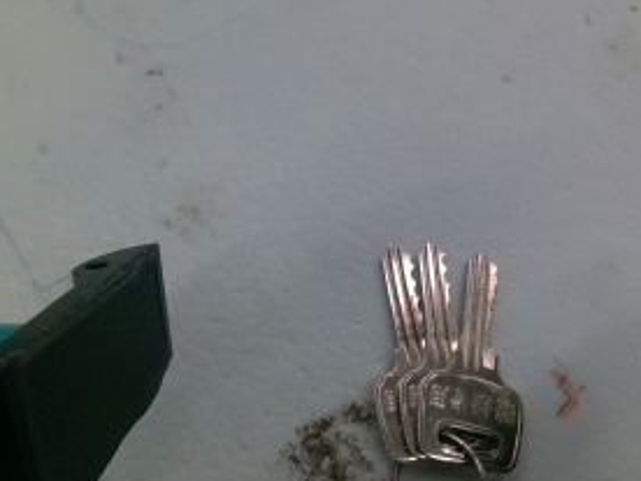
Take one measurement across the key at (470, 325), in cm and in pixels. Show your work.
True span: about 4.5 cm
Edge pixels: (470, 261), (470, 444)
Apparent span = 444 - 261 = 183 px
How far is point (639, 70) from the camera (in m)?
0.158
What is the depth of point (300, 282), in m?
0.132
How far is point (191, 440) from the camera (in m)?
0.117
